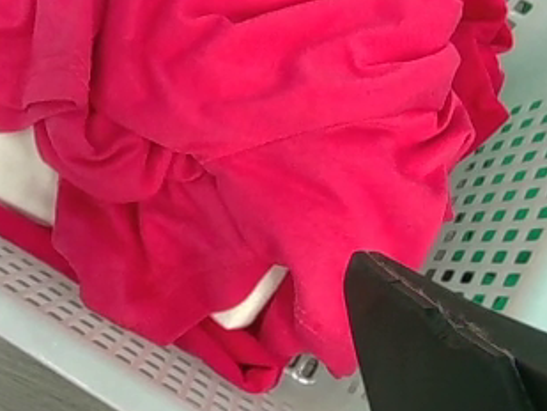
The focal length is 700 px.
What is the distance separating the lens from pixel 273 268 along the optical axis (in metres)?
0.302

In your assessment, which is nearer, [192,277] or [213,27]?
[213,27]

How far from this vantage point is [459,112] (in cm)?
30.9

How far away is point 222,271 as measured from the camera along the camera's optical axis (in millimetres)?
284

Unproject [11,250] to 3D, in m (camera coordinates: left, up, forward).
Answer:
(0.117, -0.021, 0.300)

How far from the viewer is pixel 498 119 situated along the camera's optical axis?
334mm

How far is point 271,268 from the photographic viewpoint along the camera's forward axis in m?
0.300

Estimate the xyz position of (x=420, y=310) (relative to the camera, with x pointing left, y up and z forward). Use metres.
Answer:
(-0.023, -0.017, 0.118)

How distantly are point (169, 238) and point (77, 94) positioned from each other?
7.3 centimetres

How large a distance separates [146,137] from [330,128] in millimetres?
71

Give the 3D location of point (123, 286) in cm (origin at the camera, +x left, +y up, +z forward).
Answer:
(6.3, -3.4, 28.6)

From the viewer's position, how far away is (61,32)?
10.51 inches

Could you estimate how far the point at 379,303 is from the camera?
0.137m

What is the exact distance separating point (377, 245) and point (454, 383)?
17.7 centimetres

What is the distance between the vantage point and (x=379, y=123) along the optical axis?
0.910ft

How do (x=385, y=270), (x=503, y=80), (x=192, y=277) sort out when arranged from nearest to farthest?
(x=385, y=270) < (x=192, y=277) < (x=503, y=80)

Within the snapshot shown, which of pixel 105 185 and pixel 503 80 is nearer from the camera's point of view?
pixel 105 185

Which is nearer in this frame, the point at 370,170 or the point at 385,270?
the point at 385,270

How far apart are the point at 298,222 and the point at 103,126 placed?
0.086 meters

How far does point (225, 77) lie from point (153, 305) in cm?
10.1

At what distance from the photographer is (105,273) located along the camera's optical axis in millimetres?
285

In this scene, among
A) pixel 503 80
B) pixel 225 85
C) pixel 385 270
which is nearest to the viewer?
pixel 385 270

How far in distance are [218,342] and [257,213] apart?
0.226ft
